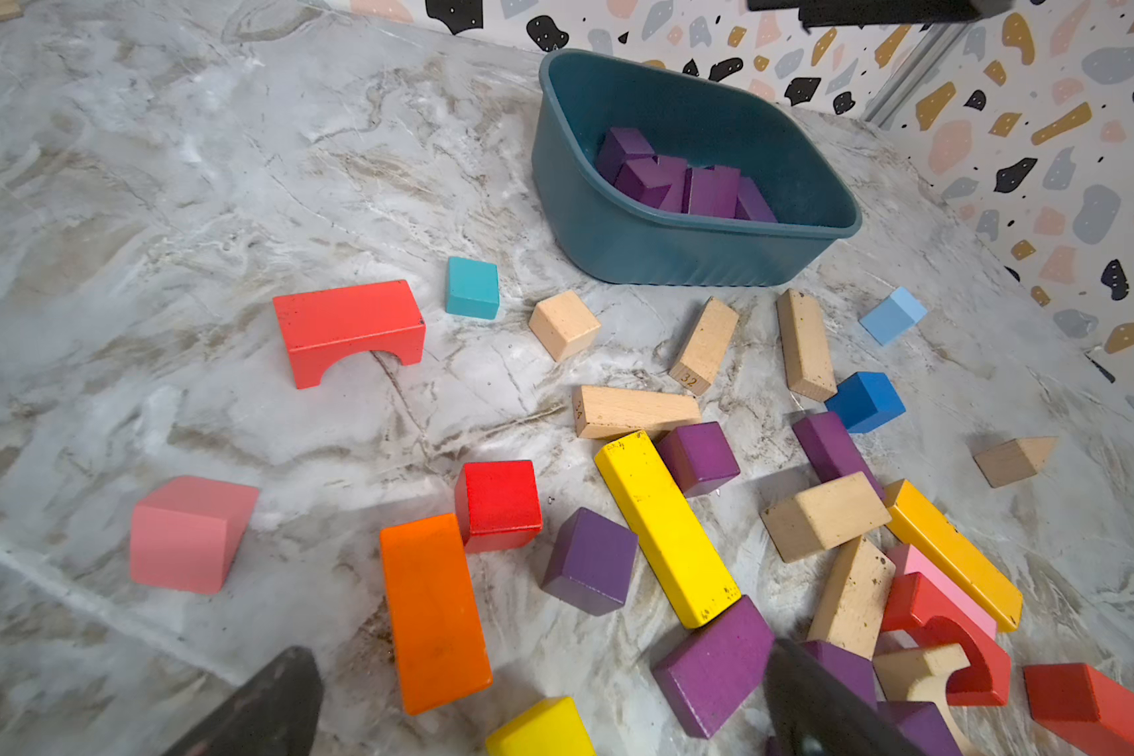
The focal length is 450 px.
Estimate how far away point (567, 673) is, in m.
0.184
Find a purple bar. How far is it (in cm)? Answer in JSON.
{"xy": [711, 672], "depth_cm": 18.9}
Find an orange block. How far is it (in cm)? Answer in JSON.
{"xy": [441, 652], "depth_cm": 14.7}
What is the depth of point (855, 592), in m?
0.233
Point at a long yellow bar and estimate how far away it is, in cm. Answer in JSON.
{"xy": [918, 525], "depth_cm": 26.9}
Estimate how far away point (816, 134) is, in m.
0.592
